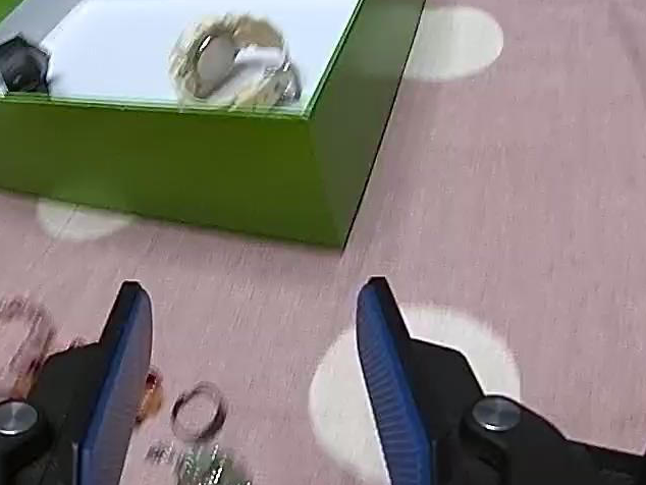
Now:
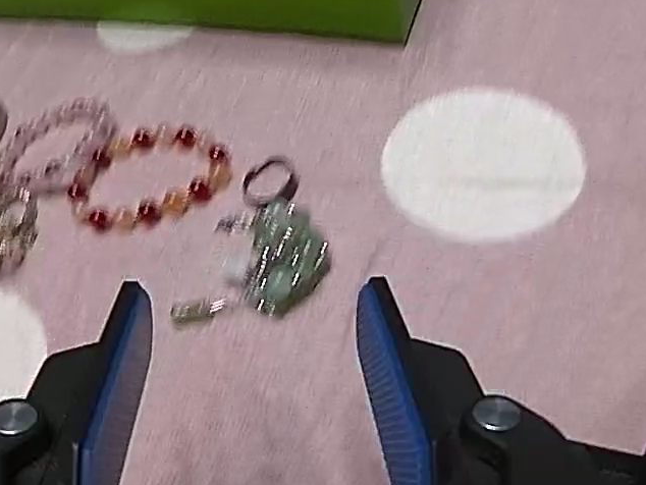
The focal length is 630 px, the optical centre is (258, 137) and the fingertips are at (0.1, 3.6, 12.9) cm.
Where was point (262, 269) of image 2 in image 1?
out of view
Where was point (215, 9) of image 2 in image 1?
[153, 201]
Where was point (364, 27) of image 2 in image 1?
[301, 231]
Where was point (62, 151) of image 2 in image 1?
[1, 358]
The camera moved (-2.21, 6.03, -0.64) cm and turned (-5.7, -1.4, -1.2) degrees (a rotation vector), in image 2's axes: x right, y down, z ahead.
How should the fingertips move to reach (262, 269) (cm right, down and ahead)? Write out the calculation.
Match in image 1: out of view, so can't triangulate
Depth ≈ 20.1 cm
Right of the camera = (x - centre x) · depth / focal length = (262 - 258) · 20.1 / 630 = 0.1 cm
Down from the camera = (y - centre y) · depth / focal length = (269 - 137) · 20.1 / 630 = 4.2 cm
Offset = (right, down, depth) - fingertips = (0.1, 4.2, 20.1) - (0.1, 3.6, 12.9) = (0.0, 0.6, 7.2) cm
Between the fingers? no
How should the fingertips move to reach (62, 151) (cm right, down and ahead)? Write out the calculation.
Match in image 1: (1, 358)
Lens distortion: too large to triangulate
Depth ≈ 26.7 cm
Right of the camera ≈ -8.6 cm
Down from the camera ≈ 0.6 cm
Offset = (right, down, depth) - fingertips = (-8.6, 0.6, 26.7) - (0.1, 3.6, 12.9) = (-8.7, -3.0, 13.8) cm
Between the fingers? no
